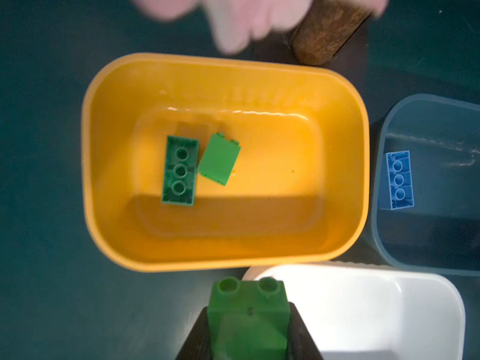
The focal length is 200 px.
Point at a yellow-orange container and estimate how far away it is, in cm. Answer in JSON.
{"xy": [273, 199], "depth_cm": 23.9}
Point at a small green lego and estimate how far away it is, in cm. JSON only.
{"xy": [247, 307], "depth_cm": 7.5}
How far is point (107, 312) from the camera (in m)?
0.22
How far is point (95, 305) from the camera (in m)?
0.22
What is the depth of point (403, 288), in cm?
24.8
